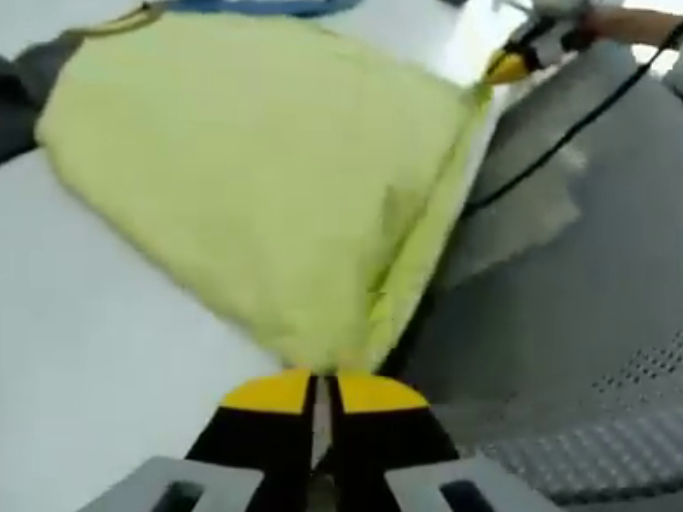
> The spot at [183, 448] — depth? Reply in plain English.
The z-distance from the camera to the spot at [183, 448] is 0.118 m.
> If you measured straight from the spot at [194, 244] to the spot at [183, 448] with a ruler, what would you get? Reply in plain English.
The direct distance between the spot at [194, 244] and the spot at [183, 448] works out to 0.095 m.
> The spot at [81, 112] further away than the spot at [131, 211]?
yes
